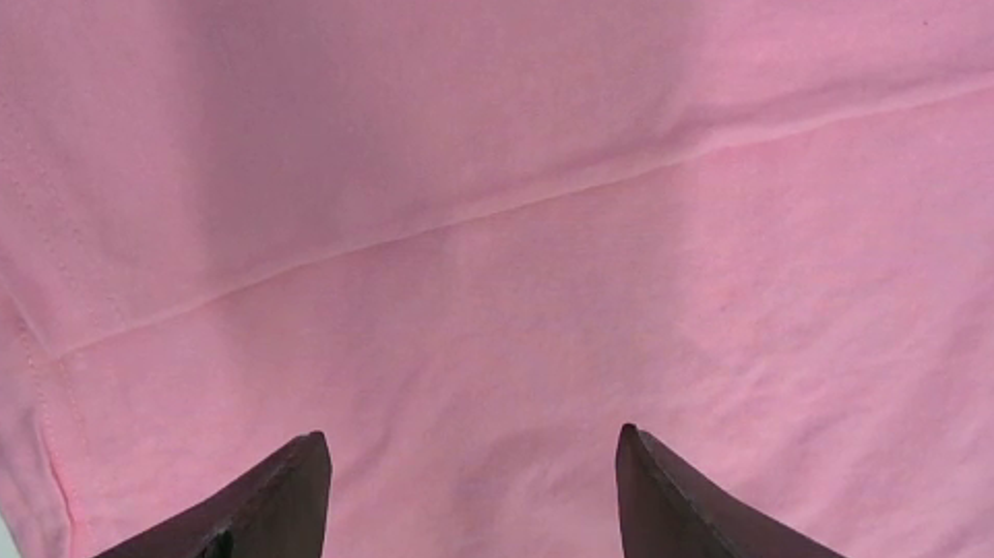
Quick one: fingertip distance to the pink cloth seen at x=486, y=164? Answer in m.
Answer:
Around 0.078 meters
